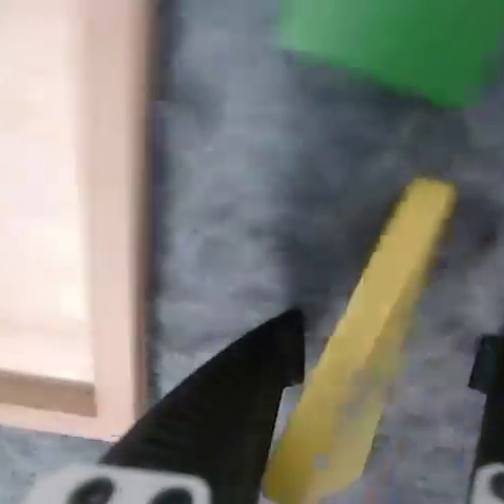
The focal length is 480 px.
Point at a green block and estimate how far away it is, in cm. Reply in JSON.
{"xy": [431, 49], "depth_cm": 7.9}
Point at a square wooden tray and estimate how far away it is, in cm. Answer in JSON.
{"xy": [69, 57], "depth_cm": 8.9}
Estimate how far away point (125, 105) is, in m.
0.088
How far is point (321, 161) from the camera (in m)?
0.101
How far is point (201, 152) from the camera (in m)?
0.100
